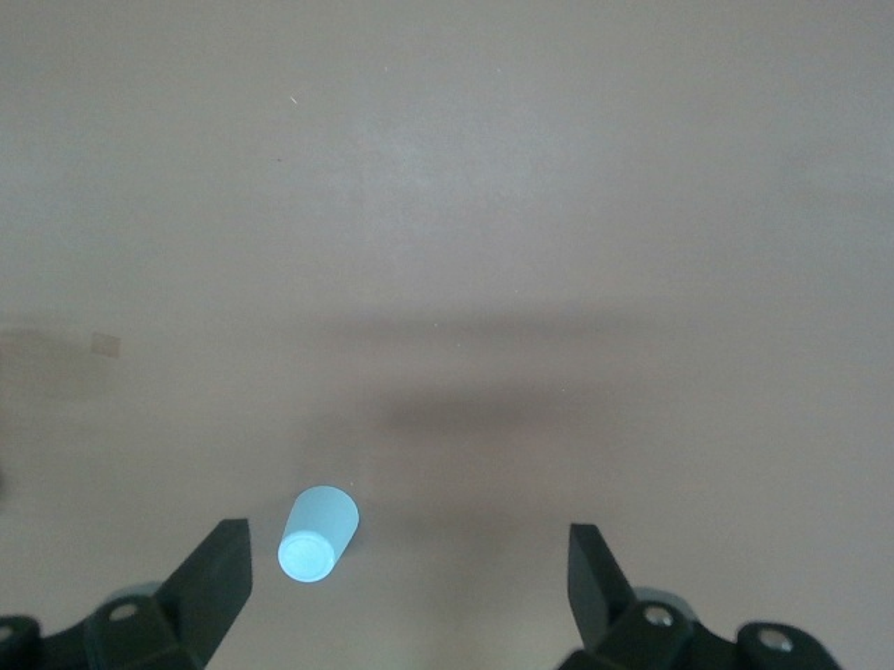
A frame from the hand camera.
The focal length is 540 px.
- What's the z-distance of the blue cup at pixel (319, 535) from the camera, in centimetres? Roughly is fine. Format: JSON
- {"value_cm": 53}
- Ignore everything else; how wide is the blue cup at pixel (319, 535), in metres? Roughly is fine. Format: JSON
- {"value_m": 0.07}
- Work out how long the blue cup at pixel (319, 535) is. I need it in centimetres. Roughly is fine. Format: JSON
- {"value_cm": 10}
